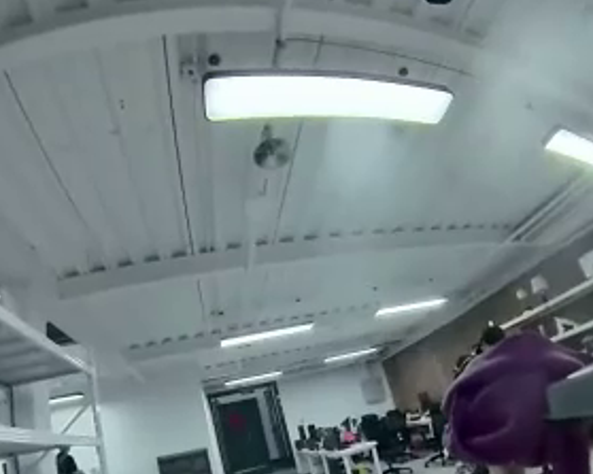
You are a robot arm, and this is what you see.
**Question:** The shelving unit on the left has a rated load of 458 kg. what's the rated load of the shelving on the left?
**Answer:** 458 kg

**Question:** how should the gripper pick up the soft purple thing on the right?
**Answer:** Pinch a raised fold gently and lift slowly so it doesn't slip or snag.

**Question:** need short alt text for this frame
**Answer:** Tilted view of a workshop or office with a white ceiling, bright light panels and a purple item at the lower right.

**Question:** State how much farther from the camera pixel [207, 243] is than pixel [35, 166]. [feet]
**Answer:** 3.7

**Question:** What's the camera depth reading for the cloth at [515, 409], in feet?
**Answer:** 0.6

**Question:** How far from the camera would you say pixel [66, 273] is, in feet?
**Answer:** 7.7

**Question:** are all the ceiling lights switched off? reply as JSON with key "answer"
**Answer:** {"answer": "no"}

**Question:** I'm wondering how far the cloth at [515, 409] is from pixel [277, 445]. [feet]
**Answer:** 18.1

